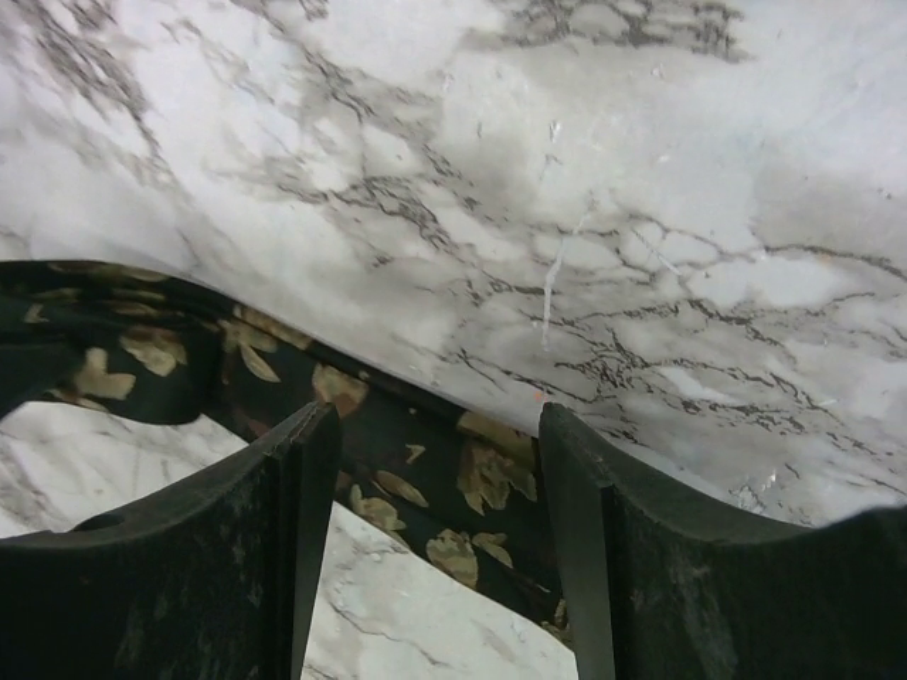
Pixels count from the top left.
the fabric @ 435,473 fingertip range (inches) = 1.5
